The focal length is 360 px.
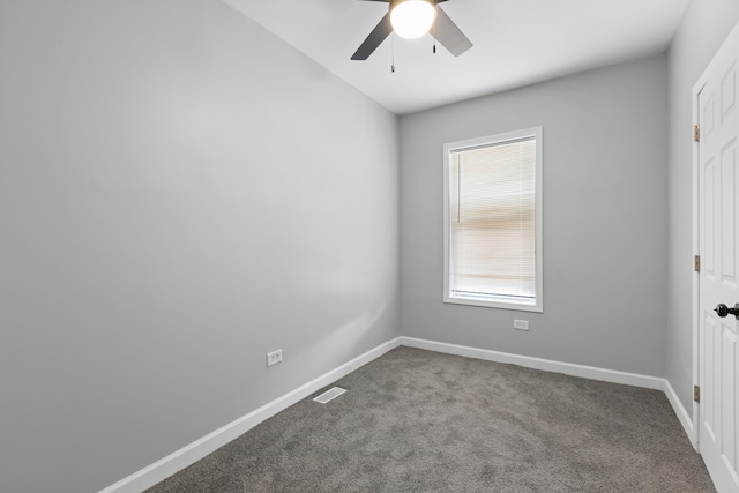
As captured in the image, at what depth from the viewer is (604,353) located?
10.5 ft

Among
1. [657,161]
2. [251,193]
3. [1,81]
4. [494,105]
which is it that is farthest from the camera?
[494,105]

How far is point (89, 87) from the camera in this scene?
1.67m

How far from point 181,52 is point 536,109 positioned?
9.94ft

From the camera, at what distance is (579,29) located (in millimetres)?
2580

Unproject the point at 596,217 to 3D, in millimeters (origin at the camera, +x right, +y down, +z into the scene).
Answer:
(2022, -257, 3203)

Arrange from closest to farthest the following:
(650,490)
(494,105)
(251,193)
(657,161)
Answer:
1. (650,490)
2. (251,193)
3. (657,161)
4. (494,105)

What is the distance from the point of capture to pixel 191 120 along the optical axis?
211 cm

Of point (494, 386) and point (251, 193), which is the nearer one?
point (251, 193)

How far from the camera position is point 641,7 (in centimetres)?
235

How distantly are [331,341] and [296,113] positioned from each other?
196cm

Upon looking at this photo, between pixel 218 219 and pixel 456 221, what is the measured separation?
8.52 ft

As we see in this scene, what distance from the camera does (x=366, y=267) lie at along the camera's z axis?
3732mm

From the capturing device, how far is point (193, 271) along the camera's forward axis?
213 centimetres

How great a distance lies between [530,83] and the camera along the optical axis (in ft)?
11.3

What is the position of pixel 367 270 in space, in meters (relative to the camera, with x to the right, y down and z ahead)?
(-0.02, 0.25, 3.75)

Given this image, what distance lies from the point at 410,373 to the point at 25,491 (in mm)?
2658

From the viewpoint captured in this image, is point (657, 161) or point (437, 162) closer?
point (657, 161)

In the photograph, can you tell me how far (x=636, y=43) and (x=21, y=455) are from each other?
14.5 feet

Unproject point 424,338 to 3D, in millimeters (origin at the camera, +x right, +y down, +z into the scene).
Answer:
(638, 1074, 4180)

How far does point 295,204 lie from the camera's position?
9.28 feet

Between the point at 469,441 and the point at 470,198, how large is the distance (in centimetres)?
247

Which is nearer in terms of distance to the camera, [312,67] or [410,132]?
[312,67]
